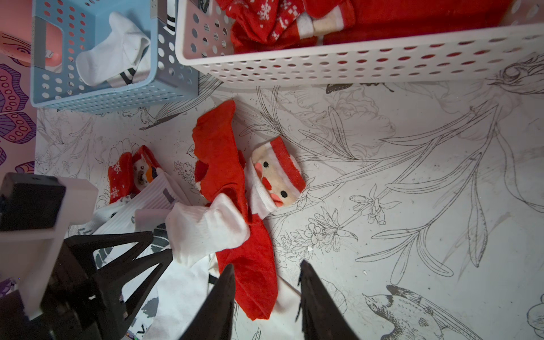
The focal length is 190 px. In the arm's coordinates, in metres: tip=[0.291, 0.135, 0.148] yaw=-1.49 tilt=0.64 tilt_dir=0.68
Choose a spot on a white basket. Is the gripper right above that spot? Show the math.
White basket: at (465, 54)
Going straight down, the gripper lands at: (314, 218)
Error right in the picture ~ 0.112 m
Error up in the picture ~ 0.123 m
Picture right, in the arm's axes = (cos(yaw), sin(yaw)) = (cos(-1.49), sin(-1.49)) = (0.081, -0.997)
Picture up, in the arm's axes = (-sin(yaw), cos(yaw)) = (0.997, 0.081)
Move = error right * picture right + error up * picture up = 0.112 * (0.081, -0.997) + 0.123 * (0.997, 0.081) = (0.132, -0.102) m
Target = tip + move = (0.291, 0.135) + (0.132, -0.102) = (0.423, 0.033) m
Length of the move = sqrt(0.132**2 + (-0.102)**2) = 0.167 m
Lined up (within 0.02 m)? 0.167 >= 0.02, so no
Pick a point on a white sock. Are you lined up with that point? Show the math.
White sock: at (116, 54)
Going straight down, the gripper lands at: (314, 218)
Error right in the picture ~ -0.346 m
Error up in the picture ~ 0.249 m
Picture right, in the arm's axes = (cos(yaw), sin(yaw)) = (cos(-1.49), sin(-1.49)) = (0.081, -0.997)
Picture up, in the arm's axes = (-sin(yaw), cos(yaw)) = (0.997, 0.081)
Move = error right * picture right + error up * picture up = -0.346 * (0.081, -0.997) + 0.249 * (0.997, 0.081) = (0.220, 0.365) m
Target = tip + move = (0.291, 0.135) + (0.220, 0.365) = (0.511, 0.500) m
Length of the move = sqrt(0.220**2 + 0.365**2) = 0.426 m
Lined up (within 0.02 m)? 0.426 >= 0.02, so no
